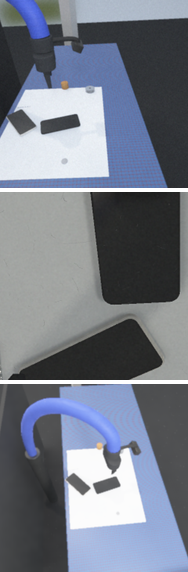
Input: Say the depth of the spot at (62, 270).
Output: 0.330 meters
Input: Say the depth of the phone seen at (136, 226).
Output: 0.295 meters
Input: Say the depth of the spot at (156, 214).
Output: 0.289 meters
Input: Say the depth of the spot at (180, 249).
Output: 0.309 meters
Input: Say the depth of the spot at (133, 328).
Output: 0.341 meters
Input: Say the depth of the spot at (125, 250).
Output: 0.306 meters
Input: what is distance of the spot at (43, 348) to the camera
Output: 0.374 meters
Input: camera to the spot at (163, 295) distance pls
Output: 0.321 meters
